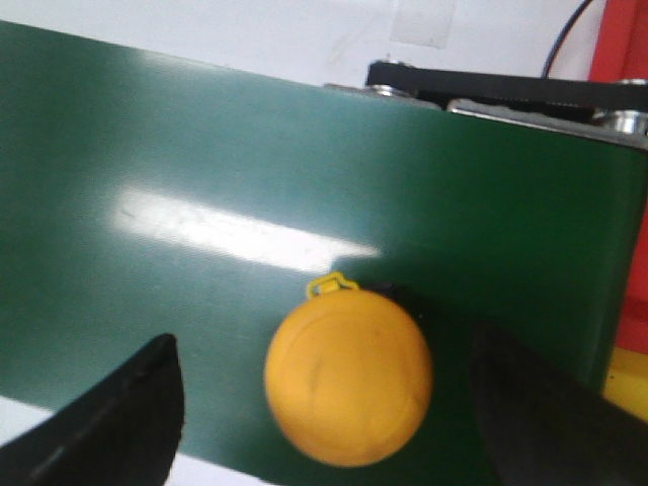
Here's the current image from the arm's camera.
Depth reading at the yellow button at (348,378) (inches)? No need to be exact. 5
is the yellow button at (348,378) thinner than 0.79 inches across no
